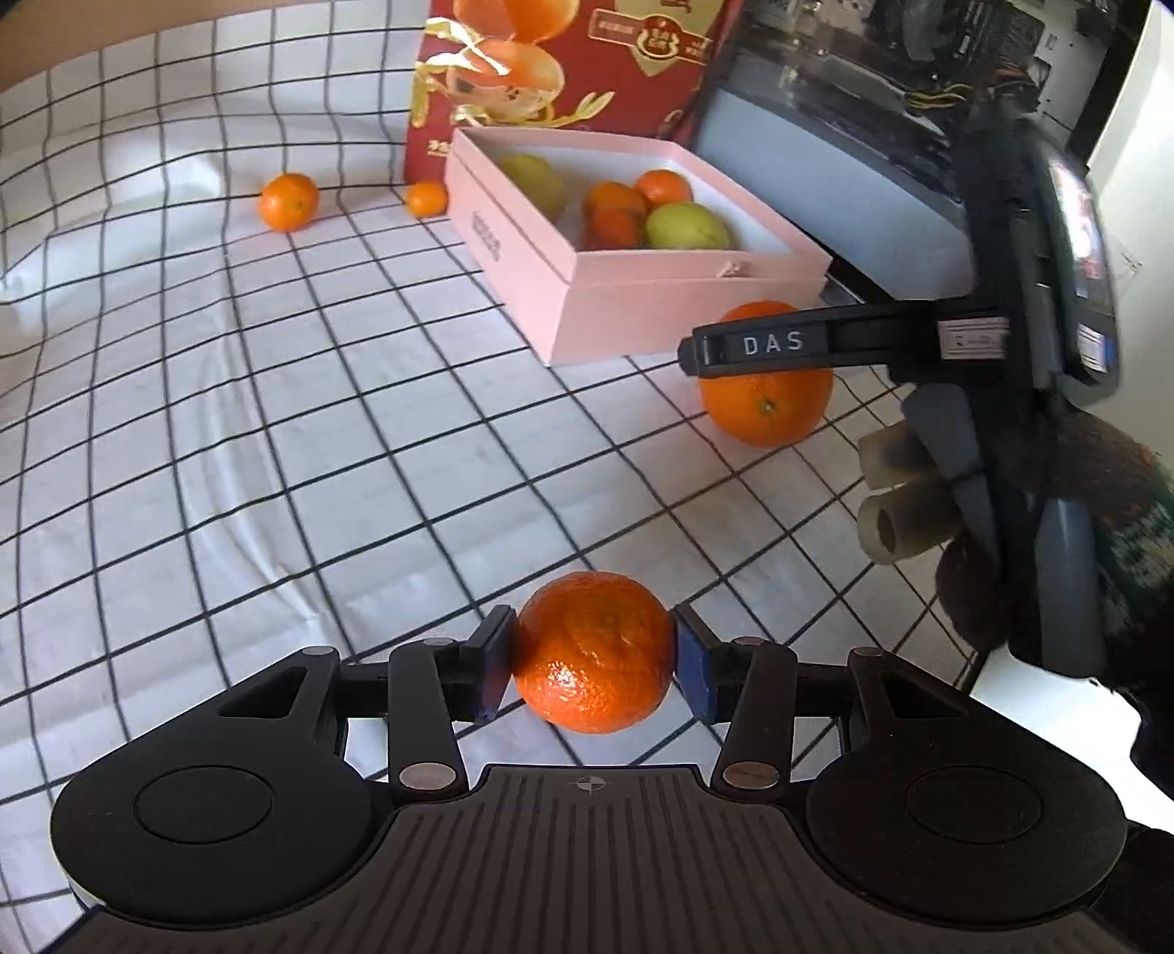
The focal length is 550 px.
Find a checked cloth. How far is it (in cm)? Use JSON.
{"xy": [221, 412], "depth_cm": 21.3}
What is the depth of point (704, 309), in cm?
29.7
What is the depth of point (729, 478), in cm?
26.1
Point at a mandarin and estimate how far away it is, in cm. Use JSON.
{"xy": [593, 674], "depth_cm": 12.1}
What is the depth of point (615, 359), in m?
0.296
